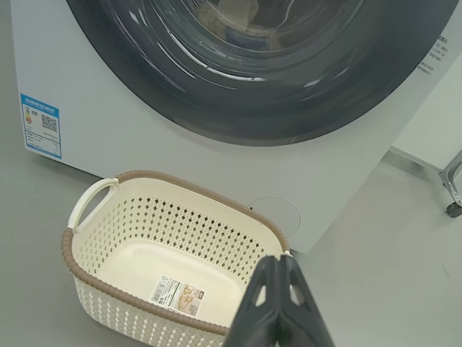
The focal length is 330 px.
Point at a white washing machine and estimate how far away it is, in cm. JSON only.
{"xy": [242, 87], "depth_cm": 45.9}
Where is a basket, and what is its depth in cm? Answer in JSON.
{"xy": [164, 250], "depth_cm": 58.6}
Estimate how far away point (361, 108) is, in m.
0.44
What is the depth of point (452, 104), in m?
1.12
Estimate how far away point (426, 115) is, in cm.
115.1
